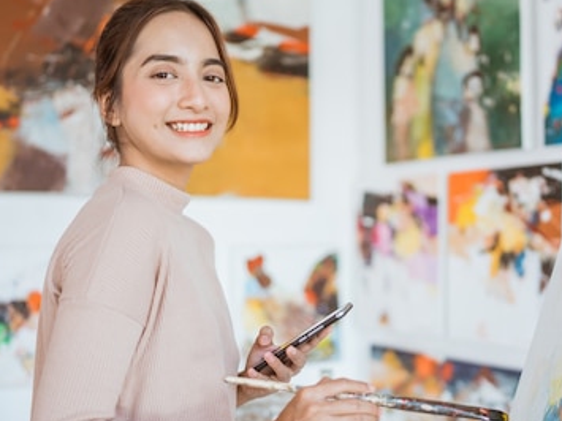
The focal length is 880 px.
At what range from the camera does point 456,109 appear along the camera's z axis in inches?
105

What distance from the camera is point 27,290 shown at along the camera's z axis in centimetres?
268

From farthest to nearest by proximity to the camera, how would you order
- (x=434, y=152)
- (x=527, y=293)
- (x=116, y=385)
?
1. (x=434, y=152)
2. (x=527, y=293)
3. (x=116, y=385)

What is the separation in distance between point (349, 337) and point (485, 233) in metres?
0.82

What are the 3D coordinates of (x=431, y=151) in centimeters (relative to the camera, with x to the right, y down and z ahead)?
(48, -19, 280)

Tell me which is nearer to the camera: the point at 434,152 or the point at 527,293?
the point at 527,293

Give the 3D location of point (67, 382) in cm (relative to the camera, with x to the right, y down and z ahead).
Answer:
(-25, 21, 107)

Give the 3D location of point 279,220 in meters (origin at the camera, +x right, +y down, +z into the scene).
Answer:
(0.00, 0.04, 3.06)

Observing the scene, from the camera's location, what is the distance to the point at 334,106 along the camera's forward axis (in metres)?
3.19

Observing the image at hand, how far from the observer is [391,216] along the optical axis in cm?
297

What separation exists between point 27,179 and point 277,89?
2.94 feet

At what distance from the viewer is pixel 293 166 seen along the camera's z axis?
310cm

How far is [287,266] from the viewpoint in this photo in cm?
305

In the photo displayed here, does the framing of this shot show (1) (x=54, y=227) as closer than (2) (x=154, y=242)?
No

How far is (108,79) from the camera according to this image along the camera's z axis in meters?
1.38

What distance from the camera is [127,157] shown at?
1.37 metres

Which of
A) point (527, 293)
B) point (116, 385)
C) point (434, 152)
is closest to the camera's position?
point (116, 385)

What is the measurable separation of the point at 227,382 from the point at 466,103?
166 centimetres

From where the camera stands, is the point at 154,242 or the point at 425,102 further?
the point at 425,102

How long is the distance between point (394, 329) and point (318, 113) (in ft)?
2.70

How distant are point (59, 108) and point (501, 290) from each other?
1437mm

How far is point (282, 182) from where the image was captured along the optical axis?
3.08m

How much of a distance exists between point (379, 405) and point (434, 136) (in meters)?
1.77
